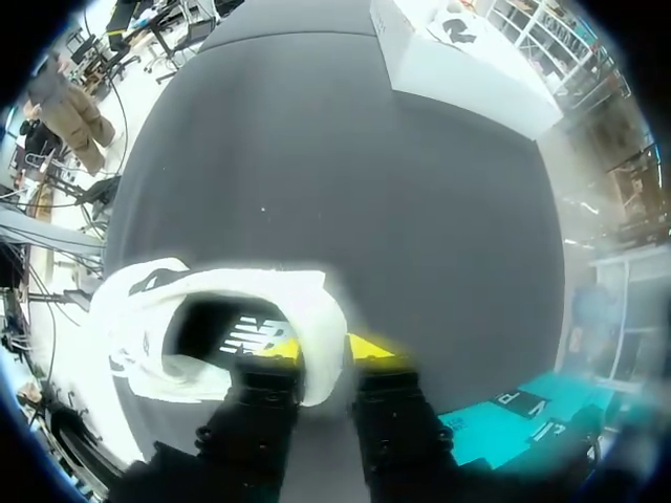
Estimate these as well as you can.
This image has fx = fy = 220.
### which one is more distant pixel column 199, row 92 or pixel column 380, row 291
pixel column 199, row 92

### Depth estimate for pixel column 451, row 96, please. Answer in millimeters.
211

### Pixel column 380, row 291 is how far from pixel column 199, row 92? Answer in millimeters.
375

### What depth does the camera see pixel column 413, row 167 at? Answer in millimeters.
209

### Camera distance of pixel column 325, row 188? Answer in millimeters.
205

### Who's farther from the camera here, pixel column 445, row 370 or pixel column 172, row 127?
pixel column 172, row 127

